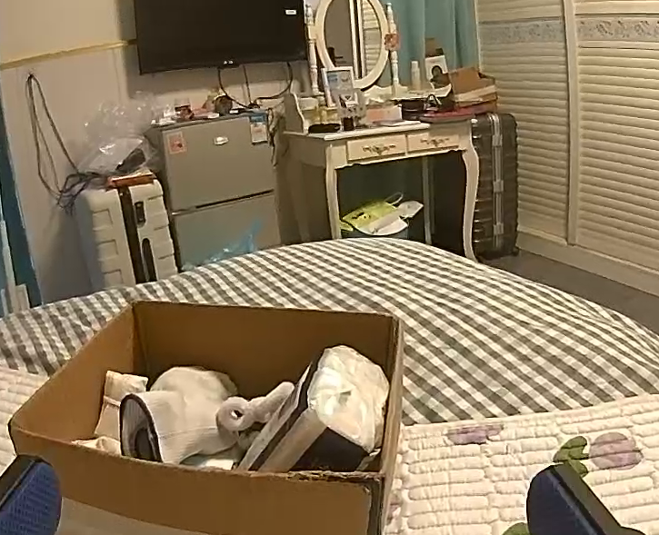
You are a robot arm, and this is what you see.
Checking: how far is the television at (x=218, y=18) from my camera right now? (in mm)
Close to 2085 mm.

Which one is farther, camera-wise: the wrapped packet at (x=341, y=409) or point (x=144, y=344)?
I think point (x=144, y=344).

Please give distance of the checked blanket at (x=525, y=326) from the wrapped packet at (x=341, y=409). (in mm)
I'd say 323 mm.

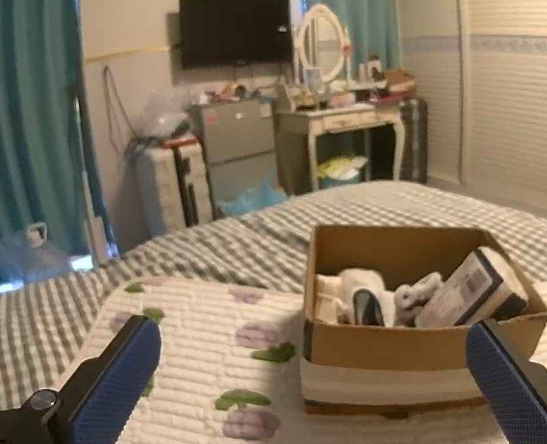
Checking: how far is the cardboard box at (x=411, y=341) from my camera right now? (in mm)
Close to 264 mm.

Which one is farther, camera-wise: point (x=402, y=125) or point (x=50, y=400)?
I think point (x=402, y=125).

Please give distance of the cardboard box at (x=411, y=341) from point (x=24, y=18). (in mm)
I'd say 2245 mm.

